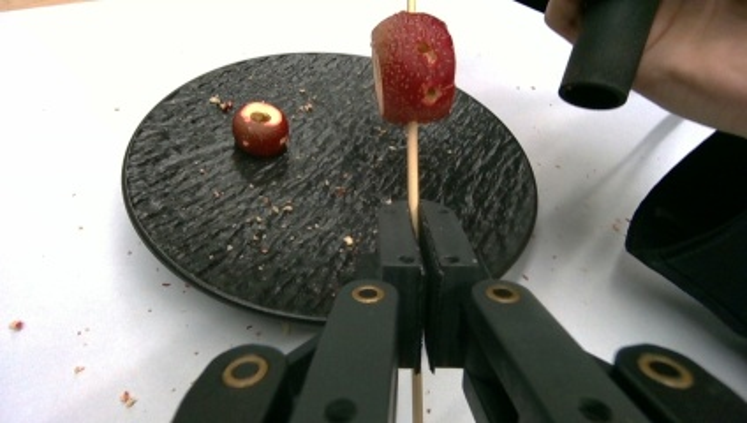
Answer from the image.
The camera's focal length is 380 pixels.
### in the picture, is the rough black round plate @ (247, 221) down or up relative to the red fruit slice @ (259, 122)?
down

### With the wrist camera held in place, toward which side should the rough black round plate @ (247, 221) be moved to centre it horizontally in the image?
right

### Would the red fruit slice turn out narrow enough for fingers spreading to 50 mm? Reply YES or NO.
YES

